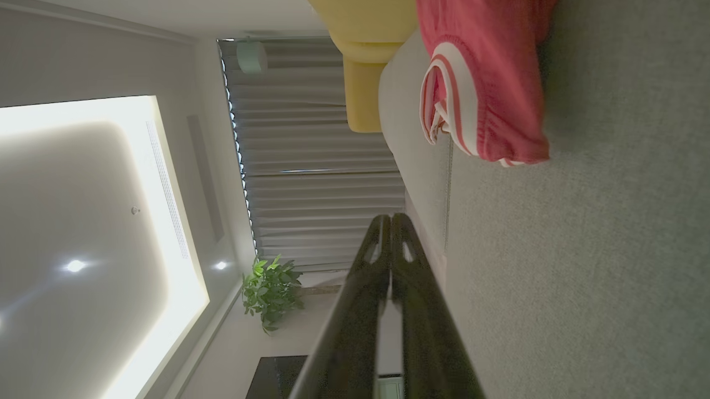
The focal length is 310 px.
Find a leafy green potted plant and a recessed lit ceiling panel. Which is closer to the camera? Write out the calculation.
Leafy green potted plant: pixel (271, 290), depth ≈ 341.3 cm
Recessed lit ceiling panel: pixel (82, 231), depth ≈ 201.9 cm
Compare the depths: 201.9 < 341.3
Closer to the camera: recessed lit ceiling panel
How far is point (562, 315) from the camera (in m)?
0.178
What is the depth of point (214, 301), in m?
3.705
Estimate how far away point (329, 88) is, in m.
3.568
